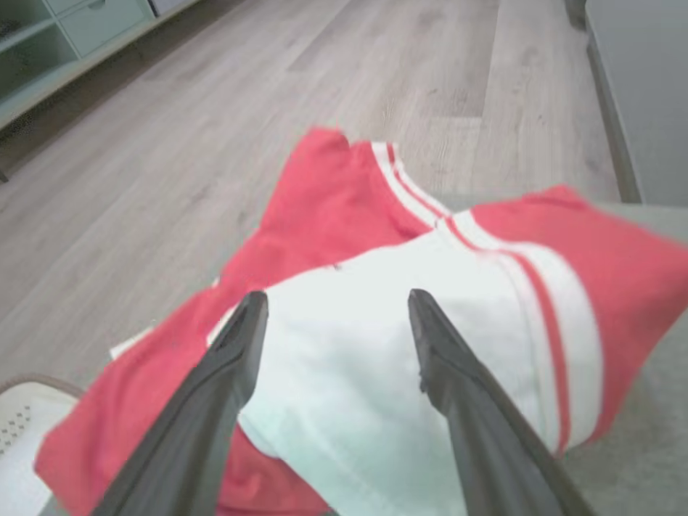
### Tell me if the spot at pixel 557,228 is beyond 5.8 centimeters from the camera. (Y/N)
Y

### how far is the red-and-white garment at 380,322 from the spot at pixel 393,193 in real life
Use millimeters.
93 millimeters

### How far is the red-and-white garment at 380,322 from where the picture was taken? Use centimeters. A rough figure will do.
12 centimeters

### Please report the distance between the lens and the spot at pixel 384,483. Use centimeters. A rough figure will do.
11 centimeters

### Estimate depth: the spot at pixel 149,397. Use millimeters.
136 millimeters

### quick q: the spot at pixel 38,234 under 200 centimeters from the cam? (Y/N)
Y

